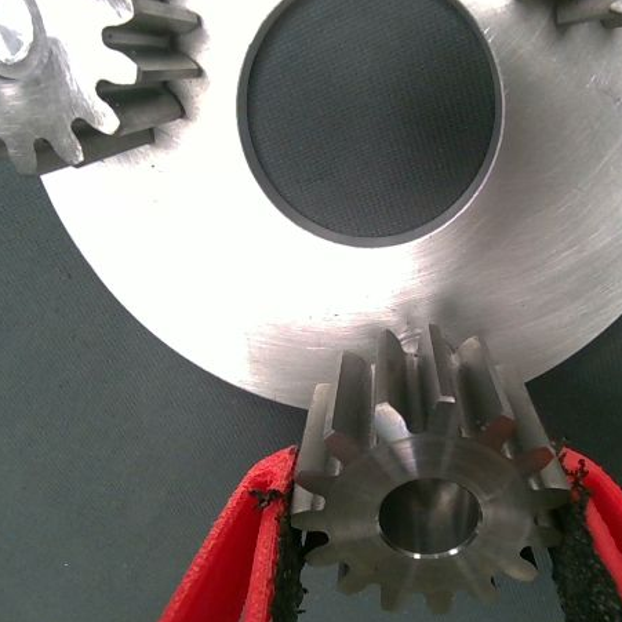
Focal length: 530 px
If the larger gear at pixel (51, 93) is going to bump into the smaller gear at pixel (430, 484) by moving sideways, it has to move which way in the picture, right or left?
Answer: right
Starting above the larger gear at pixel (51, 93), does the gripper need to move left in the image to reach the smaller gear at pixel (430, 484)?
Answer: no
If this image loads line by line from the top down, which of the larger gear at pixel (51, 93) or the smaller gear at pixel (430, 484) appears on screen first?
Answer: the larger gear
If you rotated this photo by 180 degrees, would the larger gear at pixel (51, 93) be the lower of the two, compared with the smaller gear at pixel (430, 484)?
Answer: yes
